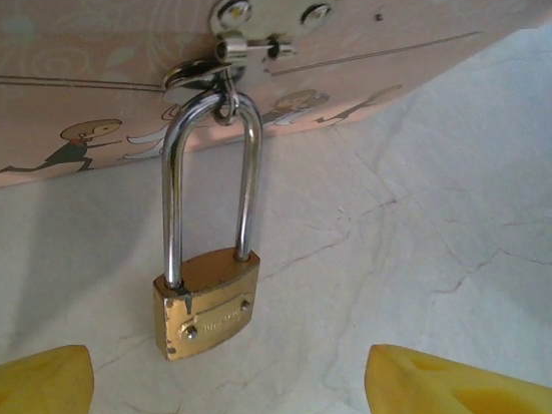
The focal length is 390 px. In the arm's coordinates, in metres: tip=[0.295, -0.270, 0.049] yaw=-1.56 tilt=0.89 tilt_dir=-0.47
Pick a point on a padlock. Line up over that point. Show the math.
Padlock: at (206, 303)
Spot straight below the gripper: (191, 364)
Error right in the picture ≈ -0.003 m
Error up in the picture ≈ 0.016 m
Picture right, in the arm's axes = (cos(yaw), sin(yaw)) = (cos(-1.56), sin(-1.56)) = (0.011, -1.000)
Picture up, in the arm's axes = (-sin(yaw), cos(yaw)) = (1.000, 0.011)
Move = error right * picture right + error up * picture up = -0.003 * (0.011, -1.000) + 0.016 * (1.000, 0.011) = (0.016, 0.003) m
Goal = tip + move = (0.295, -0.270) + (0.016, 0.003) = (0.311, -0.267) m
Distance to move = sqrt(0.016^2 + 0.003^2) = 0.016 m
Already lined up (within 0.02 m)? 0.016 < 0.02, so yes
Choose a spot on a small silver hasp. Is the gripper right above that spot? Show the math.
Small silver hasp: at (266, 12)
Spot straight below the gripper: (191, 364)
Error right in the picture ≈ -0.020 m (as if seen from straight overhead; perspective puts the point's pixel right of the landing spot)
Error up in the picture ≈ 0.052 m
Picture right, in the arm's axes = (cos(yaw), sin(yaw)) = (cos(-1.56), sin(-1.56)) = (0.011, -1.000)
Picture up, in the arm's axes = (-sin(yaw), cos(yaw)) = (1.000, 0.011)
Move = error right * picture right + error up * picture up = -0.020 * (0.011, -1.000) + 0.052 * (1.000, 0.011) = (0.052, 0.021) m
Goal = tip + move = (0.295, -0.270) + (0.052, 0.021) = (0.347, -0.249) m
Distance to move = sqrt(0.052^2 + 0.021^2) = 0.056 m
Lined up (within 0.02 m)? 0.056 >= 0.02, so no
